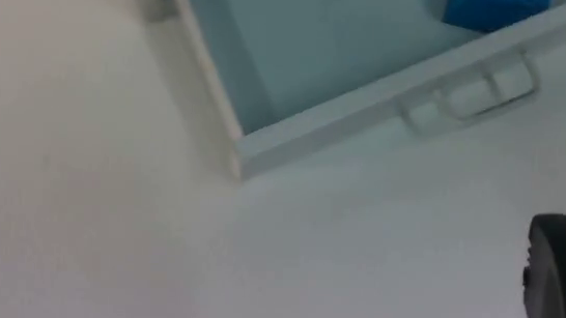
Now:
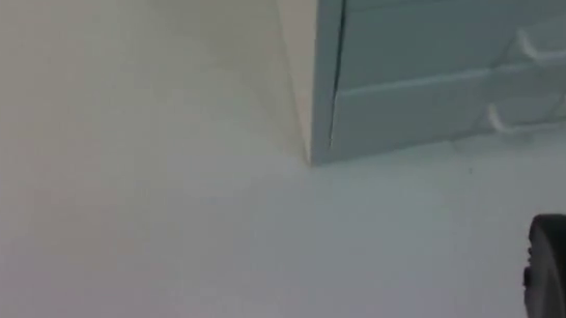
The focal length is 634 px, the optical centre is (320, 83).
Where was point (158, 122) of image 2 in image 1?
out of view
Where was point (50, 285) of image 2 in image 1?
out of view
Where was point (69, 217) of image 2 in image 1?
out of view
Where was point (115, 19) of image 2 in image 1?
out of view
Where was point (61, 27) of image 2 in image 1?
out of view
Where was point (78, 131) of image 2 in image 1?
out of view
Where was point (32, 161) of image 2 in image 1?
out of view
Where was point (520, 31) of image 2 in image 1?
out of view
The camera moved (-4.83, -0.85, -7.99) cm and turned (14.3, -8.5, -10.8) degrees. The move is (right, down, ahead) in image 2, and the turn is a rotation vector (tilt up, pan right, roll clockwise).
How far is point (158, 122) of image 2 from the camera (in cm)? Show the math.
Match in image 1: out of view, so can't triangulate
Depth by eye ≈ 53.8 cm
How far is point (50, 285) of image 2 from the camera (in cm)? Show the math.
Match in image 1: out of view, so can't triangulate
Depth by eye ≈ 45.5 cm
